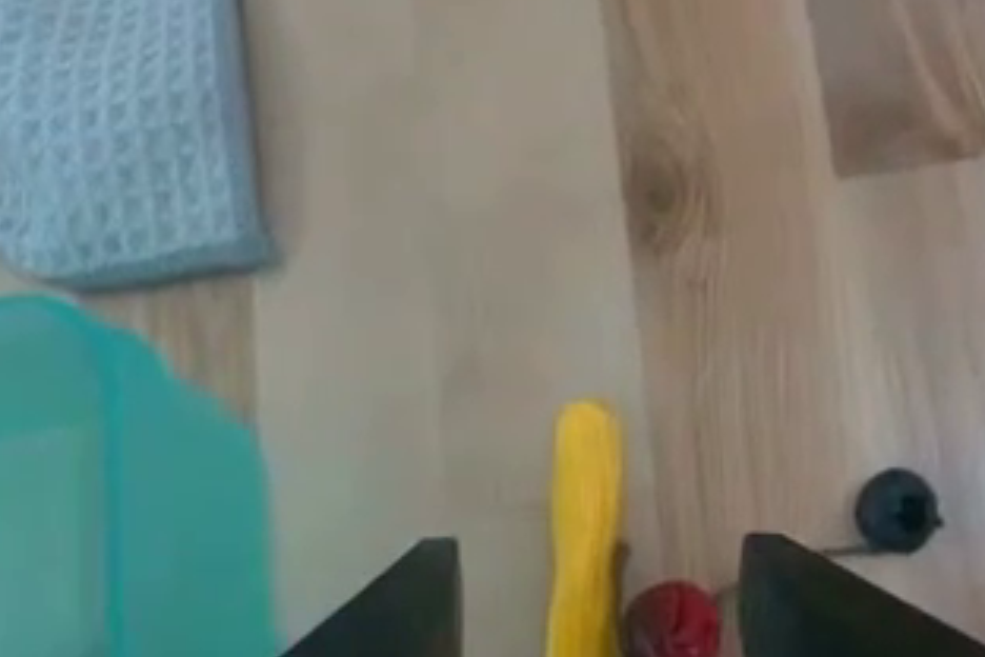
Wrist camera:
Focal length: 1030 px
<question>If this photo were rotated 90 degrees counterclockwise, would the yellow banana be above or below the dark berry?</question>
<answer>Below.</answer>
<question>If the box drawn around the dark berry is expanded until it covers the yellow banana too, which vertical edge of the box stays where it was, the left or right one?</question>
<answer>Right.</answer>
